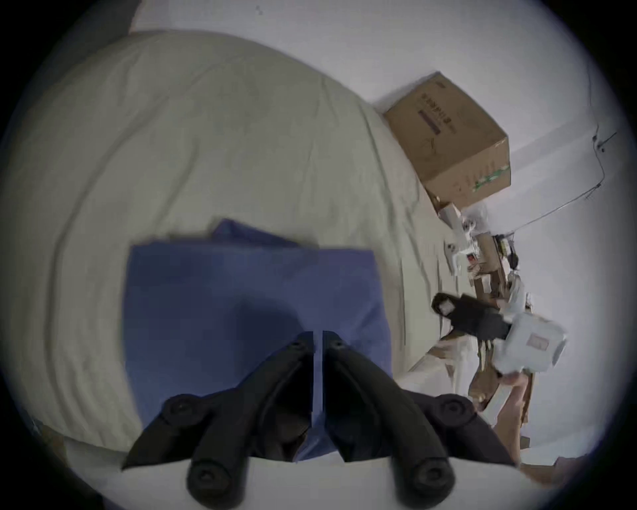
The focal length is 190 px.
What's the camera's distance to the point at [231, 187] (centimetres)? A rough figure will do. 17
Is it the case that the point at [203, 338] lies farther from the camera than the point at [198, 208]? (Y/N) N
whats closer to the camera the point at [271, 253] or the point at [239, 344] point at [239, 344]
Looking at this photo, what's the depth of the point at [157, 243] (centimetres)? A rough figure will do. 11
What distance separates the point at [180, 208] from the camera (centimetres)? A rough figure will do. 14
